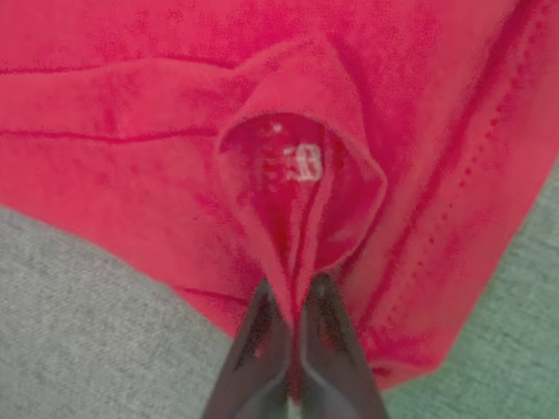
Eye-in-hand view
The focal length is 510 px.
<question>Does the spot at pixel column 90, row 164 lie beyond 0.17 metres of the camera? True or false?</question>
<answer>False</answer>
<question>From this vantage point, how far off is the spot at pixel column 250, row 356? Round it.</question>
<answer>Maybe 0.08 metres.</answer>
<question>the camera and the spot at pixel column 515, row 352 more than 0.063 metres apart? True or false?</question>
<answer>True</answer>
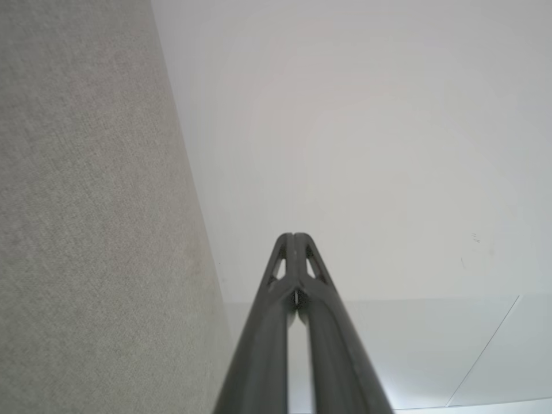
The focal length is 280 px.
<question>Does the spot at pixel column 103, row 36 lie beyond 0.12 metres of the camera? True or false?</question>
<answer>True</answer>
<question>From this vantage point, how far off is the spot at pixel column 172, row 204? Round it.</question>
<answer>Maybe 0.31 metres.</answer>
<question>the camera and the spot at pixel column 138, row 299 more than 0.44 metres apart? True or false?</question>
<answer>False</answer>
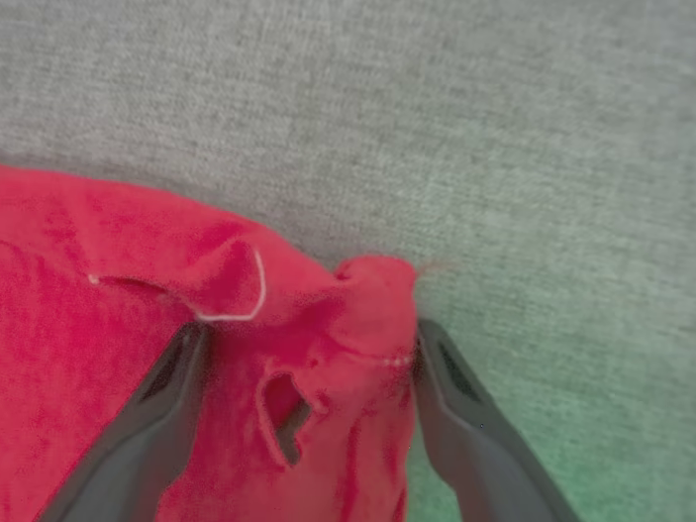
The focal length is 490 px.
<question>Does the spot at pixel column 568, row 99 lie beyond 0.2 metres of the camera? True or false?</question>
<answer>False</answer>
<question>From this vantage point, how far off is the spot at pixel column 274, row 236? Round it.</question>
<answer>Maybe 0.09 metres.</answer>
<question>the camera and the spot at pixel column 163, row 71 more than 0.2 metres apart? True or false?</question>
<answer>False</answer>
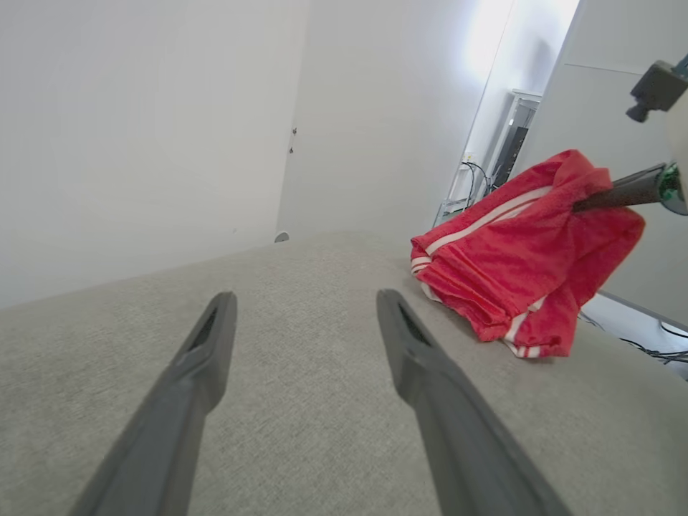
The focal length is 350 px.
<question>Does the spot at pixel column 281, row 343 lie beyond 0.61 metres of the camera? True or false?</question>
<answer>False</answer>
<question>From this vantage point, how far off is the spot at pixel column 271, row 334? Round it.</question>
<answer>Maybe 0.27 metres.</answer>
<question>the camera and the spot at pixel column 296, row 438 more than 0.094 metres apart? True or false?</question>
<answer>True</answer>
